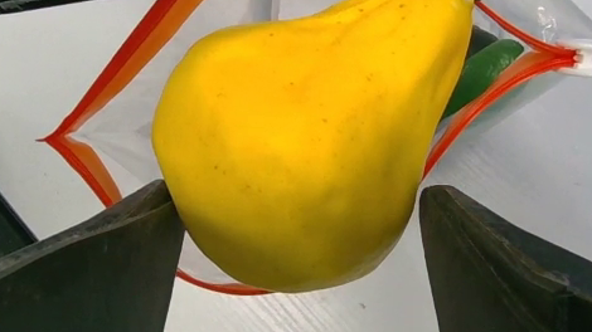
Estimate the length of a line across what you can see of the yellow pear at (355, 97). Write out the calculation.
Real span ≈ 5.4 cm
Edges: (322, 12), (405, 224)
Span in the image = √((405 - 322)² + (224 - 12)²) = 228 px
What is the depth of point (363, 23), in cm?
12.6
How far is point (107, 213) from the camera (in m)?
0.113
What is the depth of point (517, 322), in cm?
8.2
